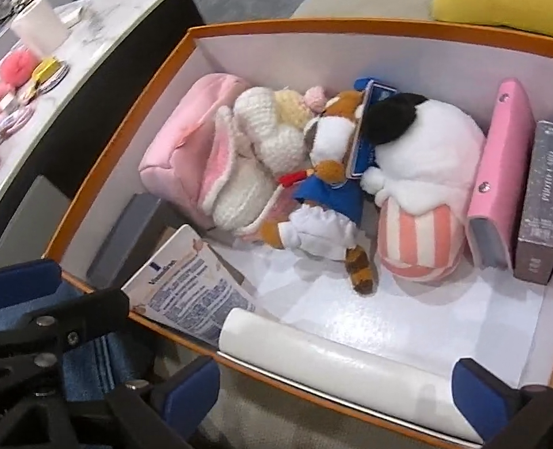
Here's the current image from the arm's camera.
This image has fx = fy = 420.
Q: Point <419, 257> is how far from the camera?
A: 24.9cm
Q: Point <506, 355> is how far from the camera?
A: 24.2cm
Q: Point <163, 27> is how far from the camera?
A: 81.6cm
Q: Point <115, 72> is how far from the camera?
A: 76.2cm
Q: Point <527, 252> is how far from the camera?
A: 22.3cm
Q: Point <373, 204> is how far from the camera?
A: 31.2cm
